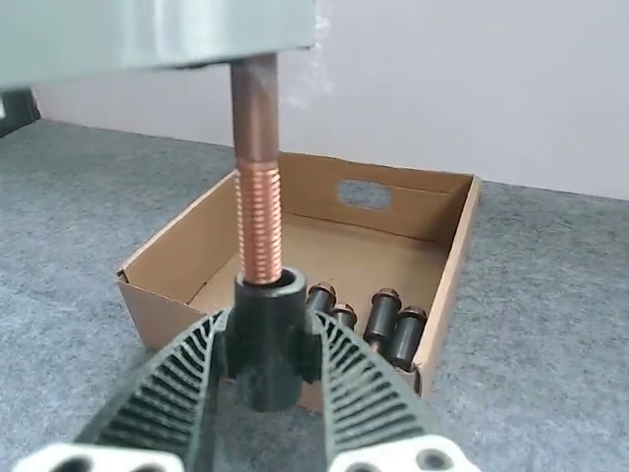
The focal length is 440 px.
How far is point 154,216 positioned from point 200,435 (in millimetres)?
414

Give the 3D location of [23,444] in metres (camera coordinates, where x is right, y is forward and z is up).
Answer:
(-0.175, 0.258, -0.123)

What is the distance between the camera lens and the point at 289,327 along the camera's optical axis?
11.3 centimetres

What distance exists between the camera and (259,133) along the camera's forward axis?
9.5cm

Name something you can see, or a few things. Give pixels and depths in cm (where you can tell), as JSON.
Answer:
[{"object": "black sleeve", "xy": [266, 339], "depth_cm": 11.2}, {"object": "cardboard box", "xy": [454, 254]}]

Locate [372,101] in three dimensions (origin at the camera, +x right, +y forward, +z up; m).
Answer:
(0.055, 0.474, 0.143)

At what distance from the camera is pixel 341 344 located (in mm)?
108

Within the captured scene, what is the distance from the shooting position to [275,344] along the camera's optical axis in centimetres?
11.3

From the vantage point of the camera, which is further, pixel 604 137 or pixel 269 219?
pixel 604 137

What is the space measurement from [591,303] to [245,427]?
0.26 meters

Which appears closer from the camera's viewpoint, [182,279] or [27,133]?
[182,279]

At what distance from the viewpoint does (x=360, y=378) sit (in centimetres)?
9.6

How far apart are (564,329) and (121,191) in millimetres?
470

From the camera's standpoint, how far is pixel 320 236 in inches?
16.28

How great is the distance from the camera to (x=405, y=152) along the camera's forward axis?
1.609 feet

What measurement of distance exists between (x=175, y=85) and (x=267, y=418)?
0.47m

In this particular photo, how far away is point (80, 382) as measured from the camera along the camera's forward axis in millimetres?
293

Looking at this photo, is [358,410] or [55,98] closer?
[358,410]
